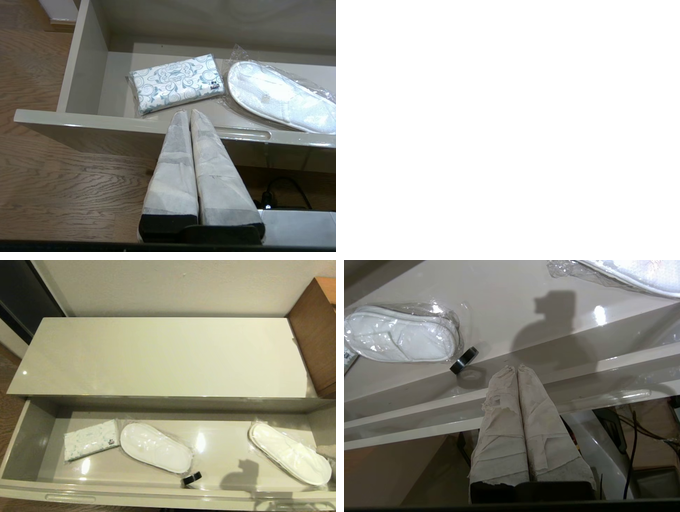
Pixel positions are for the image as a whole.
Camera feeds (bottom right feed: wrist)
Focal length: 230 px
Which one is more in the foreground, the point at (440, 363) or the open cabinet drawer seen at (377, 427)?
The open cabinet drawer seen at (377, 427).

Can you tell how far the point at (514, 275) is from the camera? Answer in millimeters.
378 millimeters.

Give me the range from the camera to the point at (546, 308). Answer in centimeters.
39.1 centimeters.

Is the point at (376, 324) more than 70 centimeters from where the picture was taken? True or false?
False.

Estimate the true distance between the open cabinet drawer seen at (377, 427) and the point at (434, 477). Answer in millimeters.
711 millimeters.

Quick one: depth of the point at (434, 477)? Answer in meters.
1.002 meters.

